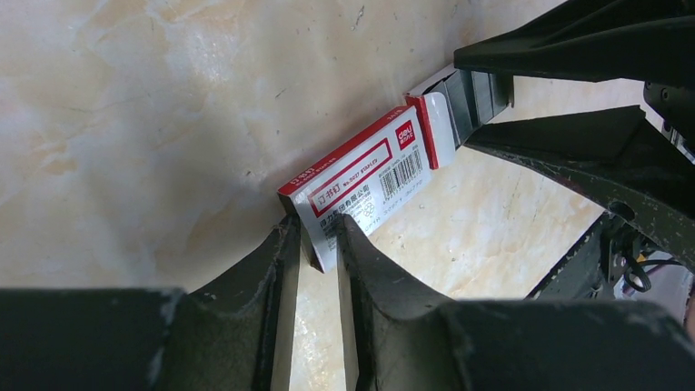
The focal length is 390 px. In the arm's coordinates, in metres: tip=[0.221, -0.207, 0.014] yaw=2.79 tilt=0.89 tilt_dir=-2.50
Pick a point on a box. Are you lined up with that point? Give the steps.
Box: pixel (362, 182)
Where the gripper would land if lowered vertically: (316, 223)
Offset right in the image ~ 0.020 m
Offset up in the image ~ 0.015 m
Image right, in the arm's axes = (cos(yaw), sin(yaw)) = (cos(2.79), sin(2.79)) = (-0.939, 0.344)
Image up, in the arm's axes = (-sin(yaw), cos(yaw)) = (-0.344, -0.939)
Move = offset right * image right + offset up * image up = 0.020 * (-0.939, 0.344) + 0.015 * (-0.344, -0.939) = (-0.024, -0.007) m
Goal = tip + move = (0.221, -0.207) + (-0.024, -0.007) = (0.197, -0.214) m
Distance to move = sqrt((-0.024)**2 + (-0.007)**2) = 0.025 m
Lined up (within 0.02 m)? 0.025 >= 0.02, so no
